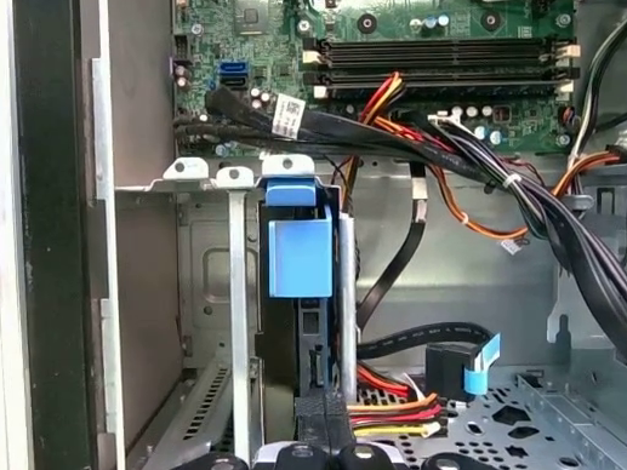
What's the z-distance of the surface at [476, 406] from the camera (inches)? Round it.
Depth: 11 in.
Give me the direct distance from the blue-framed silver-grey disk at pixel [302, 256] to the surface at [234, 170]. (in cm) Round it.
Roughly 4 cm in a straight line.
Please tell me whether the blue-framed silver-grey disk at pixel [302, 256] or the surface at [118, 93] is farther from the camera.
I'd go with the surface at [118, 93].
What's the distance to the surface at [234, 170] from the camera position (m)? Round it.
Its depth is about 0.16 m.
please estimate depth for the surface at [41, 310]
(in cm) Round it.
15 cm or so.
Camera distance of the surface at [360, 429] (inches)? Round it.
Close to 7 in.
